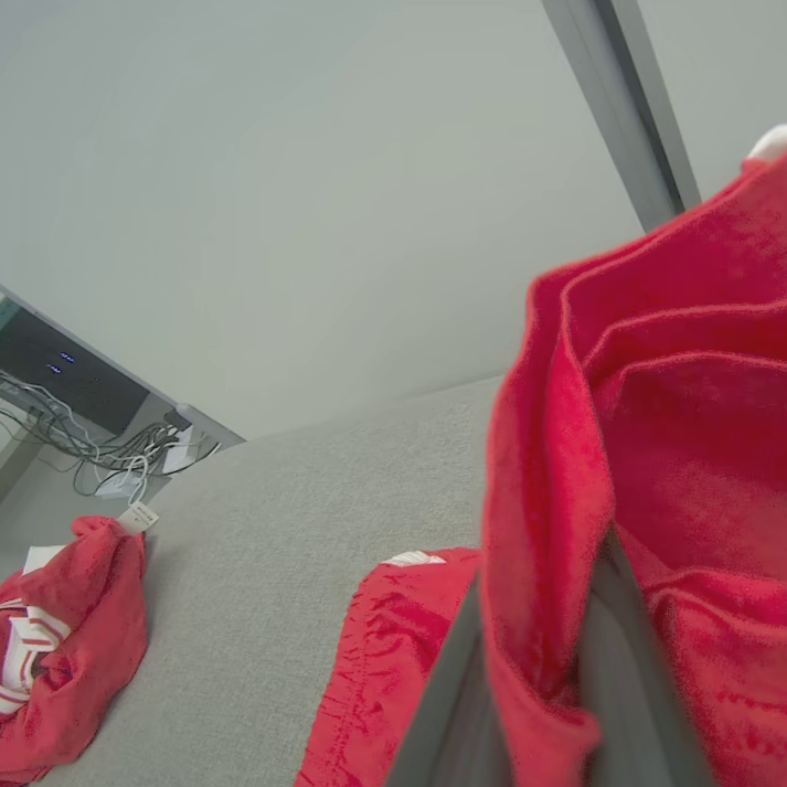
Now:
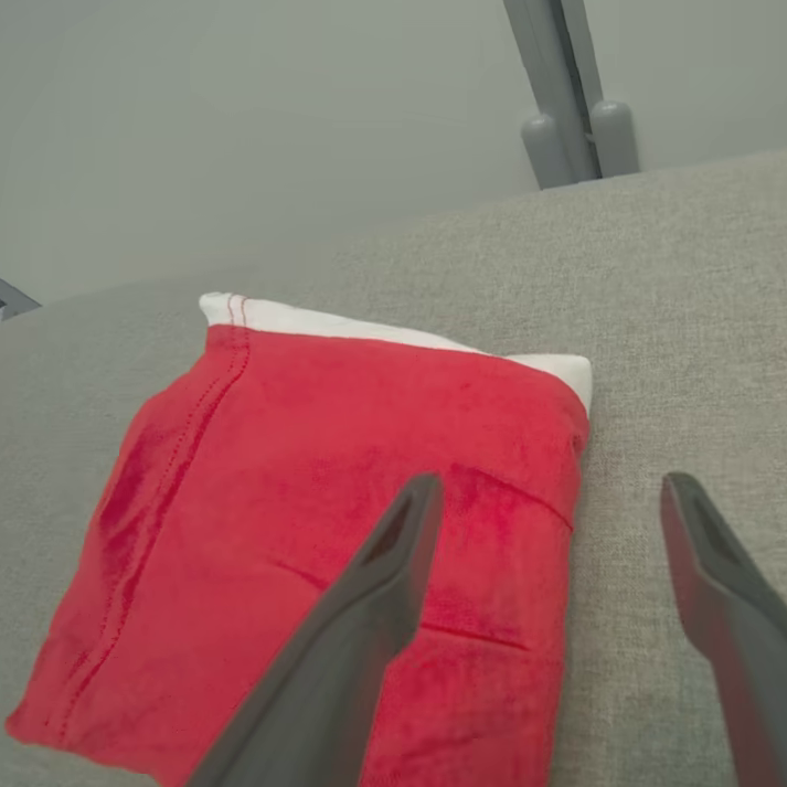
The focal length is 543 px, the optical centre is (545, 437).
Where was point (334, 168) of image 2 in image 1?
[469, 307]
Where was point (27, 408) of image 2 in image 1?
[238, 543]
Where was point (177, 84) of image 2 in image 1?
[344, 254]
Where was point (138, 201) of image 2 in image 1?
[308, 344]
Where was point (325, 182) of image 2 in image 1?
[461, 319]
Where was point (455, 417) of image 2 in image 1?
hidden
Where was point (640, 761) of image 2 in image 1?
out of view
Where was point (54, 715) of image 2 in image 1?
out of view
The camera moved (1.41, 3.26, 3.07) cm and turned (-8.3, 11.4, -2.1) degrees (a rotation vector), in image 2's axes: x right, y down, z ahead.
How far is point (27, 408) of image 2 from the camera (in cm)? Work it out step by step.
Same point in image 1: (238, 543)
Lens distortion: too large to triangulate
Depth by eye ≈ 33.0 cm
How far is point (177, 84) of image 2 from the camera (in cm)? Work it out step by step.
Same point in image 1: (344, 254)
Lens distortion: too large to triangulate
Depth by eye ≈ 54.2 cm
